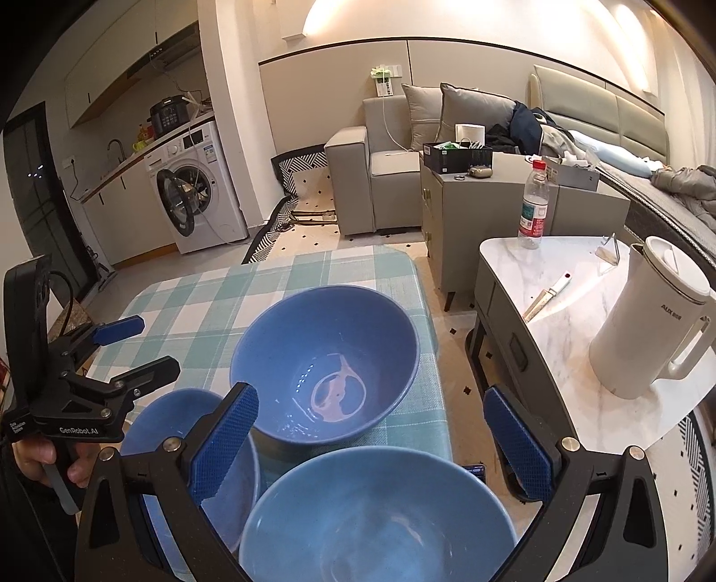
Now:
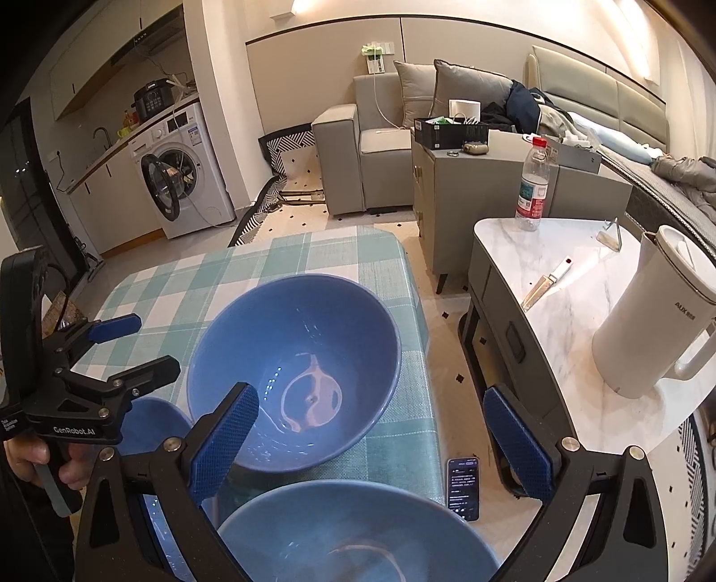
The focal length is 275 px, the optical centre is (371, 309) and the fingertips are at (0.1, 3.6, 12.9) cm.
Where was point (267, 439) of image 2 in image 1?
[299, 427]
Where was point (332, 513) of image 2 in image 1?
[358, 483]
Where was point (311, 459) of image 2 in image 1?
[339, 434]
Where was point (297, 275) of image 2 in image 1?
[323, 287]
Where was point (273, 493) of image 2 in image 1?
[303, 466]
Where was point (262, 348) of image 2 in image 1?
[295, 348]
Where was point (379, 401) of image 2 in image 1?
[398, 391]
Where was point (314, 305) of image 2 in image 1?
[341, 312]
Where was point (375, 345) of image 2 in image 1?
[395, 346]
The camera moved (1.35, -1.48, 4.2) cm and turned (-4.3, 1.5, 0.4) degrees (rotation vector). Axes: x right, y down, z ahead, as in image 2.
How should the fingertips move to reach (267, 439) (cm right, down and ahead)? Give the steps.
In image 1: (299, 427)
Lens distortion: too large to triangulate
Depth ≈ 19.4 cm
Right of the camera ≈ -8.5 cm
Down from the camera ≈ 10.6 cm
From the fingertips = (right, down, depth) − fingertips = (-8.5, 10.6, 19.4) − (0.1, 3.6, 12.9) = (-8.6, 7.0, 6.5) cm
Would the fingertips close on that exact spot? no
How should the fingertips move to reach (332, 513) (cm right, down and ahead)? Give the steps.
In image 1: (358, 483)
Lens distortion: too large to triangulate
Depth ≈ 13.4 cm
Right of the camera ≈ -2.4 cm
Down from the camera ≈ 12.6 cm
From the fingertips = (right, down, depth) − fingertips = (-2.4, 12.6, 13.4) − (0.1, 3.6, 12.9) = (-2.5, 9.0, 0.5) cm
Would the fingertips close on that exact spot? no
